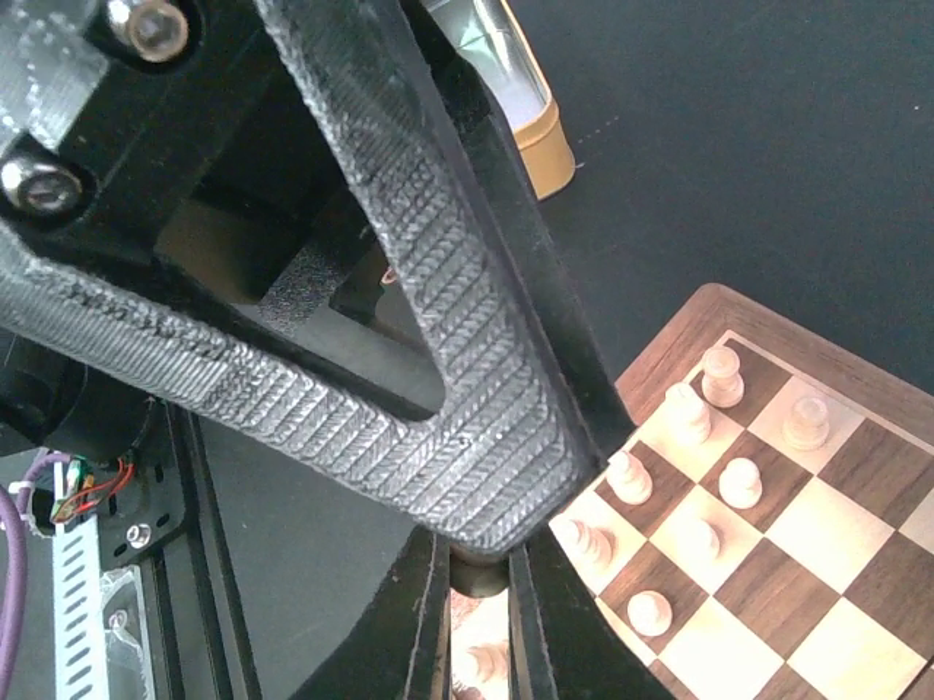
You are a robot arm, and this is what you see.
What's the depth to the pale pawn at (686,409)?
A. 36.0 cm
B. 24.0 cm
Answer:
B.
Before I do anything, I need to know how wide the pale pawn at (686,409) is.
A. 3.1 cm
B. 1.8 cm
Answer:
B.
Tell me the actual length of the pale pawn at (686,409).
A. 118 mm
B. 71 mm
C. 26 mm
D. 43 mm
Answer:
C.
